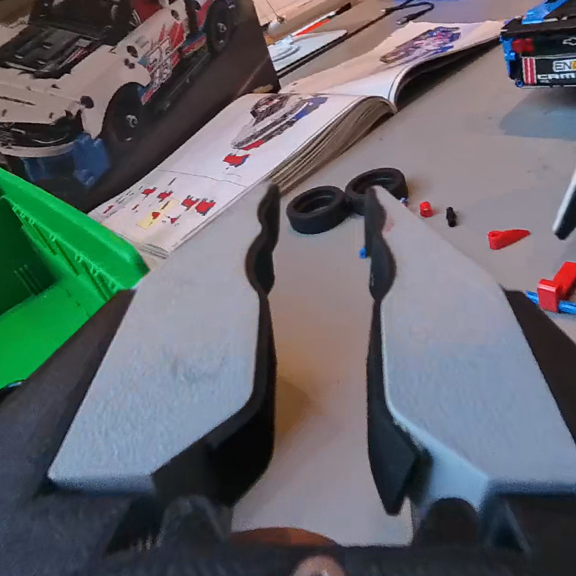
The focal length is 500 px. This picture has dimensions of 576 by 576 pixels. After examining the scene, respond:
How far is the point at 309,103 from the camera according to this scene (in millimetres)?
468

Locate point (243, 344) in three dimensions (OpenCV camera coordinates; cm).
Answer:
(-0.7, 0.9, 8.5)

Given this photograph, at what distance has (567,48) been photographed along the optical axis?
1.013ft

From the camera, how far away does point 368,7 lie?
0.928 m

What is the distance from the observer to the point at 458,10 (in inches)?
26.93

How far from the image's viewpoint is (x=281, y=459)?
0.216 metres

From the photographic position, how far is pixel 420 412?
7.3cm

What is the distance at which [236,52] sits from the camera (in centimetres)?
56.5

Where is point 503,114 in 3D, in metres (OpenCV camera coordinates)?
(0.176, -0.142, 0.383)

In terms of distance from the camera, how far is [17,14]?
1.419 feet

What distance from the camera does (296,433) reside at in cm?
22.3
